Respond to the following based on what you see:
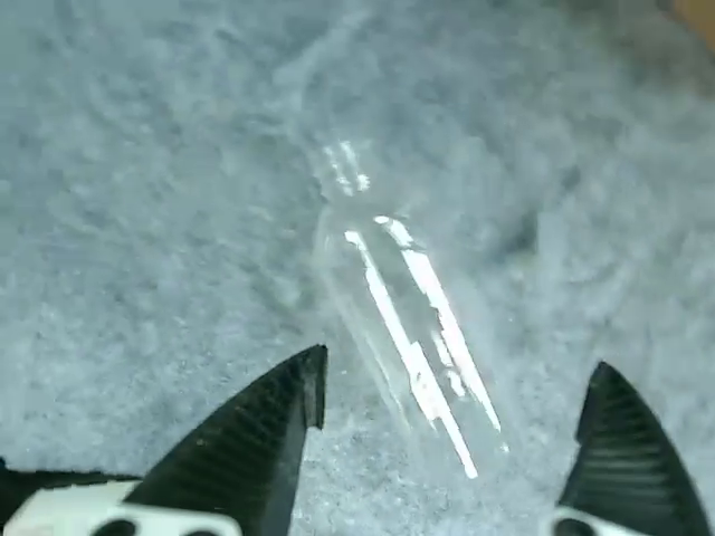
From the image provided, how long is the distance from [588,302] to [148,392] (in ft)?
0.541

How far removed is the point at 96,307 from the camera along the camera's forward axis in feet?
0.580

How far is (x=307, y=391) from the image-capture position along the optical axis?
11.2 centimetres

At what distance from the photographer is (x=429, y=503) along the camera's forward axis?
0.691 feet

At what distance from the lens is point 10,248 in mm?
169

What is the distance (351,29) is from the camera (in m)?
0.153

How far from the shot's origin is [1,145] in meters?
0.159

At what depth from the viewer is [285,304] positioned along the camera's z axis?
179 mm

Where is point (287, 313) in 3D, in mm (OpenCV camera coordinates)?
(-29, 16, 180)

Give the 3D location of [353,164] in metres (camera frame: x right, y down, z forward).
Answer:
(-0.005, -0.034, 0.165)

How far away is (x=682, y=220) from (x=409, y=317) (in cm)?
10.0

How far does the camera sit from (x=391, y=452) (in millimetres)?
202

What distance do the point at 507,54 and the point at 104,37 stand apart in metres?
0.122

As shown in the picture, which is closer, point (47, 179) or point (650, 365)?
point (47, 179)

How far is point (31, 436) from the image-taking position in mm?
192

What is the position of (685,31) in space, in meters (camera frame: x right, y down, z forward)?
(0.098, -0.074, 0.156)

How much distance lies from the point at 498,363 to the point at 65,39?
0.178 meters

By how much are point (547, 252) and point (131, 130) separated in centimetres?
14.3

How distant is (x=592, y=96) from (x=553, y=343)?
0.087 m

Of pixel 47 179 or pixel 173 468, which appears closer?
pixel 173 468

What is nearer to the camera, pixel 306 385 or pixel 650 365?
pixel 306 385

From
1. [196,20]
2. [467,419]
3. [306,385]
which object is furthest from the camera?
[467,419]

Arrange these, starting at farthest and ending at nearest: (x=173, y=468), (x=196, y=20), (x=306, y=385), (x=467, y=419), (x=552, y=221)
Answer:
(x=467, y=419)
(x=552, y=221)
(x=196, y=20)
(x=306, y=385)
(x=173, y=468)
